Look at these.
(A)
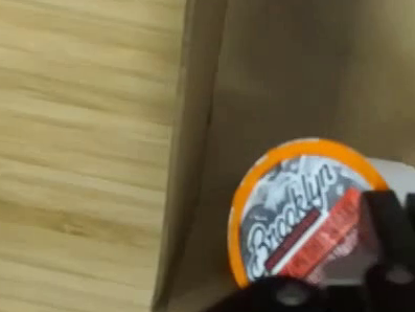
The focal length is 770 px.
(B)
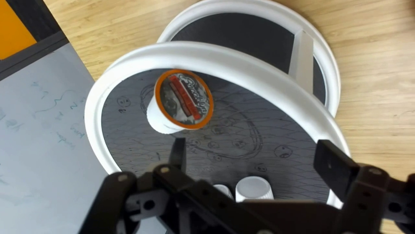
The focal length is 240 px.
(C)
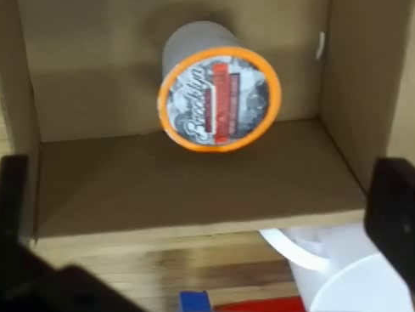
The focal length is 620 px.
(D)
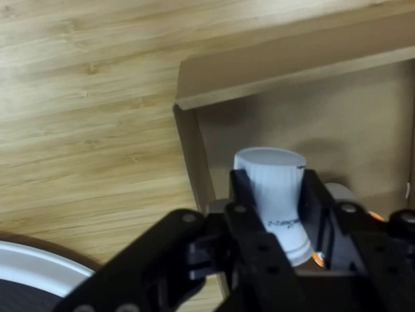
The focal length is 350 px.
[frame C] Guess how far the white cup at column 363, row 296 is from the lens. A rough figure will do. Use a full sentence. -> The white cup at column 363, row 296 lies at roughly 286 mm from the camera.
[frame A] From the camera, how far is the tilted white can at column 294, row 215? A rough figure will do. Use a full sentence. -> By my estimate, the tilted white can at column 294, row 215 is 179 mm from the camera.
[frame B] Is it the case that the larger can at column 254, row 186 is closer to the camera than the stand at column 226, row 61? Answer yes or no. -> No
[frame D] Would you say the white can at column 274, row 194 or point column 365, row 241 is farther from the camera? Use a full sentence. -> When the white can at column 274, row 194 and point column 365, row 241 are compared by camera distance, the farther is the white can at column 274, row 194.
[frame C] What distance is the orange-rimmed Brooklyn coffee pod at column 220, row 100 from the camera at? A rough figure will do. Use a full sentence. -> Looking through the camera, the orange-rimmed Brooklyn coffee pod at column 220, row 100 is about 262 mm away.
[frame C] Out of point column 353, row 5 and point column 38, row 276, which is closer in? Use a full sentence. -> Comparing how far point column 353, row 5 and point column 38, row 276 are from the camera, the nearer is point column 38, row 276.
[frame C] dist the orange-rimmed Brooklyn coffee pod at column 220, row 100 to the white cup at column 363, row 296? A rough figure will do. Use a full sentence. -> Between the orange-rimmed Brooklyn coffee pod at column 220, row 100 and the white cup at column 363, row 296, the distance is 103 mm.
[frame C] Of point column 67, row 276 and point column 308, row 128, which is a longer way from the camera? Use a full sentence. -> Of point column 67, row 276 and point column 308, row 128, the more distant from the viewpoint is point column 308, row 128.
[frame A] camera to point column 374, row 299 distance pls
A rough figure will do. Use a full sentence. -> The camera is separated from point column 374, row 299 by 118 mm.
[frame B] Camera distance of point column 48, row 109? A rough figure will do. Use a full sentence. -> The z-distance from the camera to point column 48, row 109 is 881 mm.
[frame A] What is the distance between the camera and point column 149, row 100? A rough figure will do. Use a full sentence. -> The z-distance from the camera to point column 149, row 100 is 248 mm.
